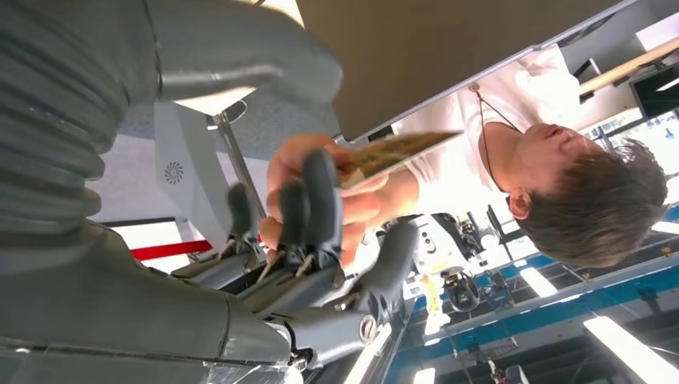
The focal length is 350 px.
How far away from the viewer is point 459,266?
5.181 feet
